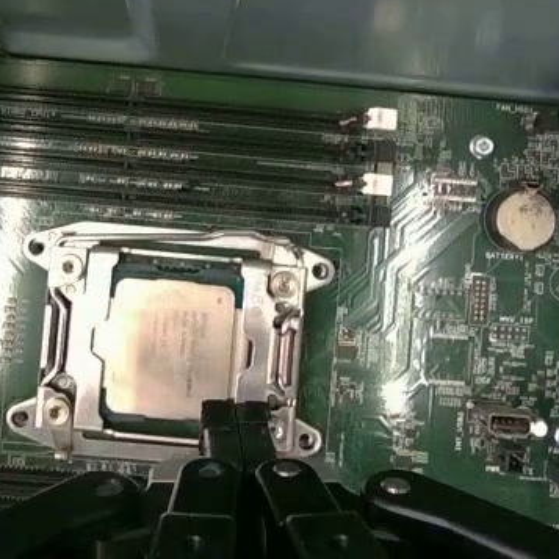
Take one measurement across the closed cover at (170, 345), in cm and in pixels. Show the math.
Actual size ~ 8.1 cm
Edges: (44, 338), (299, 353)
Size in the image = sqrt((299 - 44)**2 + (353 - 338)**2) = 255 px
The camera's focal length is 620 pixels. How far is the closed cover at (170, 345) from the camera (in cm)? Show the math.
Distance from the camera = focal length * actual size / size in the image = 620 * 8.1 / 255 = 19.7 cm
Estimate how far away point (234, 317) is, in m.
0.198
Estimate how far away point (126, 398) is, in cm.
19.5
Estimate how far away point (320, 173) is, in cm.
20.5
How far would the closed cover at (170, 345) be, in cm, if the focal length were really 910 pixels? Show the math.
Distance from the camera = focal length * actual size / size in the image = 910 * 8.1 / 255 = 28.9 cm
